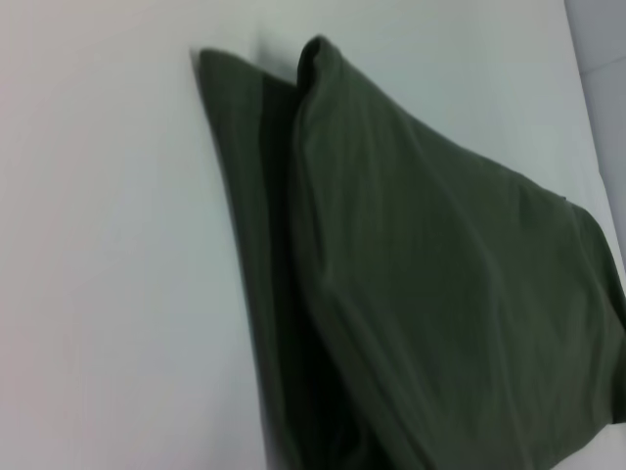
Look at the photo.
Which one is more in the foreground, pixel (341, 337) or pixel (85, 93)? pixel (85, 93)
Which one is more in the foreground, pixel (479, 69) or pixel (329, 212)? pixel (329, 212)
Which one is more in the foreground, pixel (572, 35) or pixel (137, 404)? pixel (137, 404)
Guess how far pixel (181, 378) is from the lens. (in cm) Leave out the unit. 18.4
